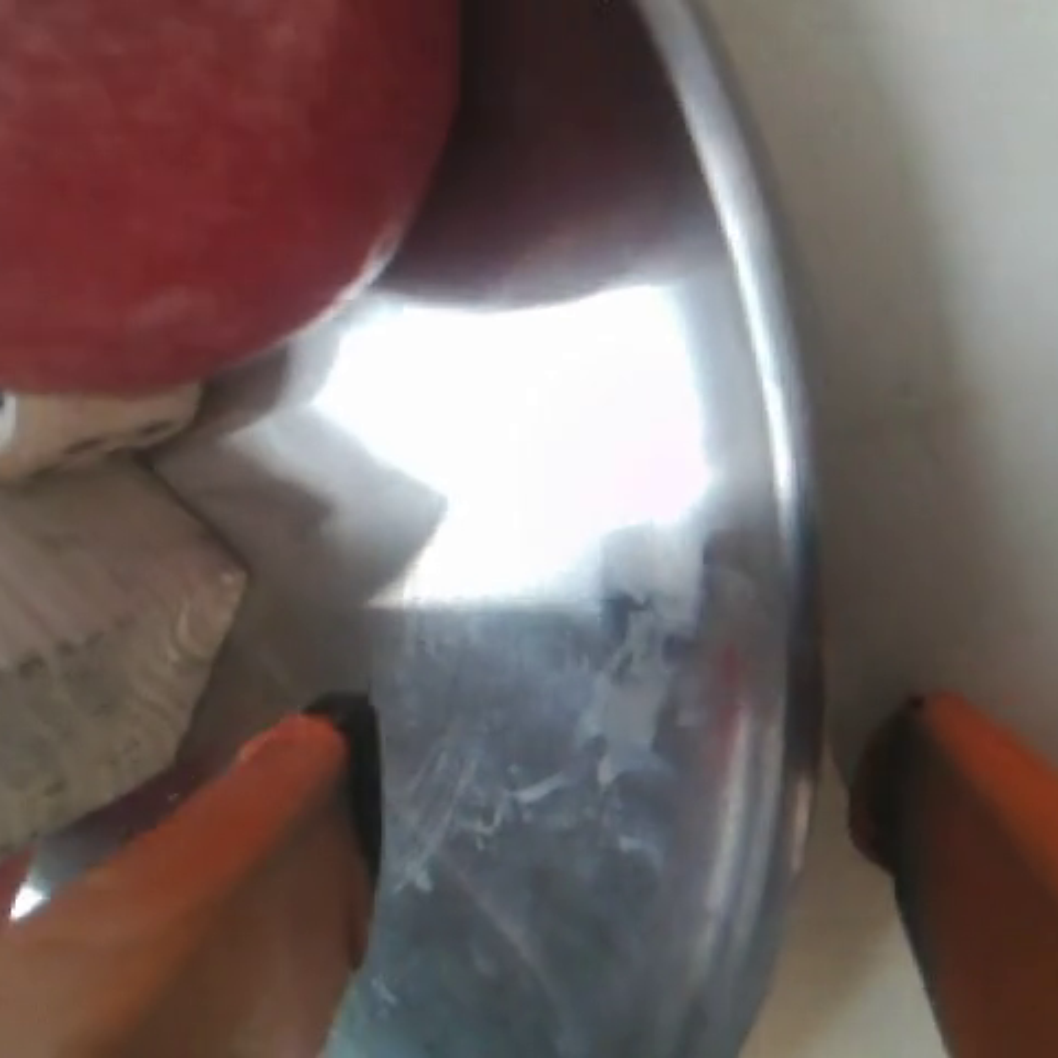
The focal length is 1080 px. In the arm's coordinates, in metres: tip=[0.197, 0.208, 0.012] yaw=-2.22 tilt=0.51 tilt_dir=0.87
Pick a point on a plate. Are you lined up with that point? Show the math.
Plate: at (543, 862)
Going straight down, the gripper lands at: (711, 702)
Gap right in the image ≈ -0.025 m
Gap up in the image ≈ -0.033 m
Image right, in the arm's axes = (cos(yaw), sin(yaw)) = (cos(-2.22), sin(-2.22)) = (-0.605, -0.797)
Image up, in the arm's axes = (-sin(yaw), cos(yaw)) = (0.797, -0.605)
Move = gap right × image right + gap up × image up = -0.025 × (-0.605, -0.797) + (-0.033) × (0.797, -0.605) = (-0.011, 0.040) m
New position = tip + move = (0.197, 0.208) + (-0.011, 0.040) = (0.186, 0.248) m
Length of the move = √((-0.011)² + 0.040²) = 0.041 m
Lined up (within 0.02 m)? 0.041 ≥ 0.02, so no
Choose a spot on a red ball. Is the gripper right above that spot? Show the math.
Red ball: at (168, 155)
Going straight down, the gripper lands at: (711, 702)
Gap right in the image ≈ -0.034 m
Gap up in the image ≈ 0.065 m
Image right, in the arm's axes = (cos(yaw), sin(yaw)) = (cos(-2.22), sin(-2.22)) = (-0.605, -0.797)
Image up, in the arm's axes = (-sin(yaw), cos(yaw)) = (0.797, -0.605)
Move = gap right × image right + gap up × image up = -0.034 × (-0.605, -0.797) + 0.065 × (0.797, -0.605) = (0.072, -0.012) m
New position = tip + move = (0.197, 0.208) + (0.072, -0.012) = (0.269, 0.196) m
Length of the move = √(0.072² + (-0.012)²) = 0.073 m
Lined up (within 0.02 m)? 0.073 ≥ 0.02, so no
